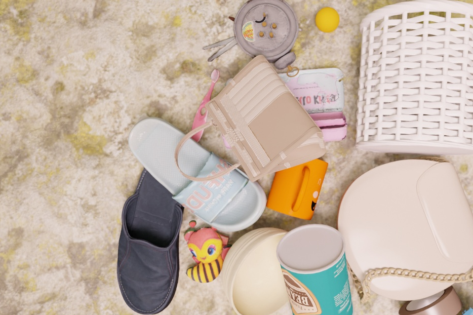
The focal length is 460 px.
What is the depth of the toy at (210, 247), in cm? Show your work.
Edges: (195, 220), (195, 281)
Physical size across the view ≈ 10.1 cm
Size in the image = 281 − 220 = 61 px
Distance = focal length × physical size ÷ size in the image = 460 × 10.1 ÷ 61 = 76.2 cm
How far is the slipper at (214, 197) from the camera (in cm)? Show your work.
Edges: (129, 133), (258, 219)
Physical size across the view ≈ 24.1 cm
Size in the image = √((258 − 129)² + (219 − 133)²) = 155 px
Distance = focal length × physical size ÷ size in the image = 460 × 24.1 ÷ 155 = 71.5 cm
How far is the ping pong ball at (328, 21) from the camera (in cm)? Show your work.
Edges: (327, 6), (327, 32)
Physical size across the view ≈ 4.3 cm
Size in the image = 32 − 6 = 26 px
Distance = focal length × physical size ÷ size in the image = 460 × 4.3 ÷ 26 = 76.1 cm
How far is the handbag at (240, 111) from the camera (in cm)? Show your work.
Edges: (182, 175), (292, 94)
Physical size across the view ≈ 20.0 cm
Size in the image = √((292 − 182)² + (175 − 94)²) = 137 px
Distance = focal length × physical size ÷ size in the image = 460 × 20.0 ÷ 137 = 67.2 cm
